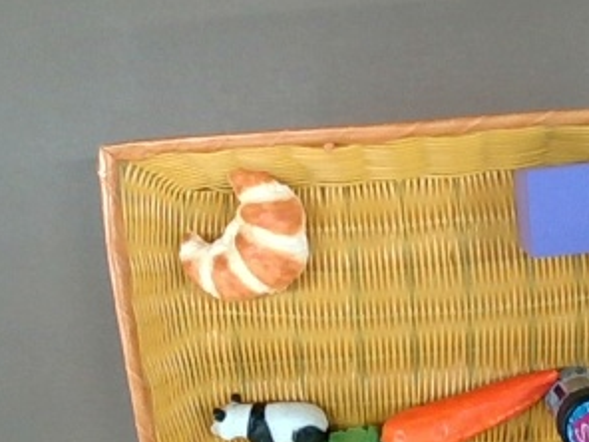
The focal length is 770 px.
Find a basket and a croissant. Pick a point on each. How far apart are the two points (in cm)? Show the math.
Basket: pixel (422, 303), depth ≈ 60.5 cm
Croissant: pixel (257, 257), depth ≈ 55.5 cm
Difference in the image plane ≈ 12.4 cm
Depth difference = 60.5 - 55.5 = 5.0 cm
Distance = sqrt(difference in the image plane^2 + depth difference^2) = sqrt(12.4^2 + 5.0^2) = 13.4 cm
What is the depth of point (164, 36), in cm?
58.7
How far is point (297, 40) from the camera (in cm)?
58.5
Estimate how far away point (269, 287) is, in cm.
56.6
